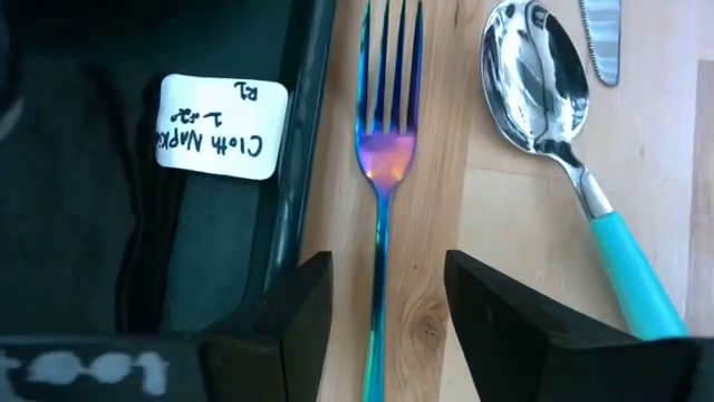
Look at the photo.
**How far is the spot at (40, 213) from where the picture was taken?
a: 4 cm b: 14 cm c: 7 cm**
b

**What's the camera's distance to the spot at (591, 175)?
a: 22 cm b: 14 cm c: 9 cm d: 35 cm**
b

**Give me the range from the camera to the spot at (319, 141).
a: 15 cm b: 26 cm**
a

